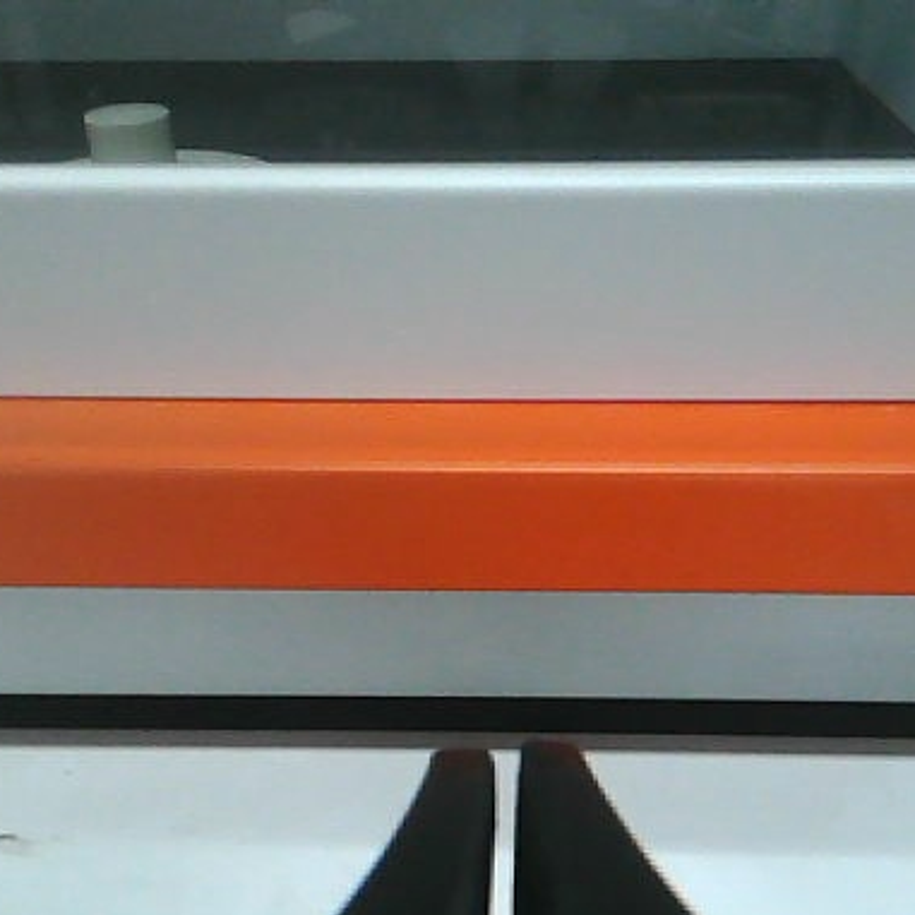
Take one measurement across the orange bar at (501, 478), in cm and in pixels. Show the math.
Real size ~ 3.2 cm
Opposite edges: (501, 590), (502, 405)
Size in pixels = sqrt((502 - 501)**2 + (590 - 405)**2) = 185 px
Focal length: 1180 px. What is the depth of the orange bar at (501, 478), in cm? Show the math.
Depth = focal length * real size / size in pixels = 1180 * 3.2 / 185 = 20.4 cm
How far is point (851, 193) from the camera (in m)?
0.186
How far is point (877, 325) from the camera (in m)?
0.197
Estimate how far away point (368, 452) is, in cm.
19.6
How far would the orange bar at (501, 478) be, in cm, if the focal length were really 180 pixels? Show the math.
Depth = focal length * real size / size in pixels = 180 * 3.2 / 185 = 3.1 cm
